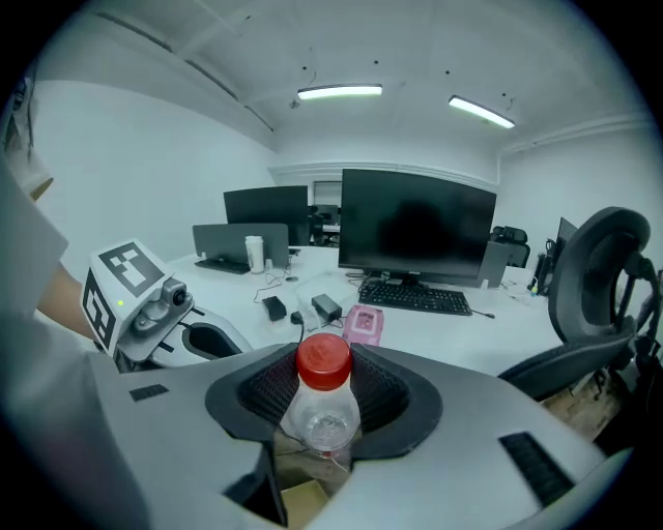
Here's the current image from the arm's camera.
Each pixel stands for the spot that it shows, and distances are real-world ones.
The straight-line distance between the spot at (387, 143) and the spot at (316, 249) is 279 centimetres.
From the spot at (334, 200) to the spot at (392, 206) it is 335 centimetres.
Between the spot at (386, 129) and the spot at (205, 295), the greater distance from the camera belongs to the spot at (386, 129).
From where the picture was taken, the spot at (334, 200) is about 358 centimetres away.
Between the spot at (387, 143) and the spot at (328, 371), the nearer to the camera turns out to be the spot at (328, 371).
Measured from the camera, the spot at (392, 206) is 51 centimetres away.
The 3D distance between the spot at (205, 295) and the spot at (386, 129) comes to 365 centimetres.
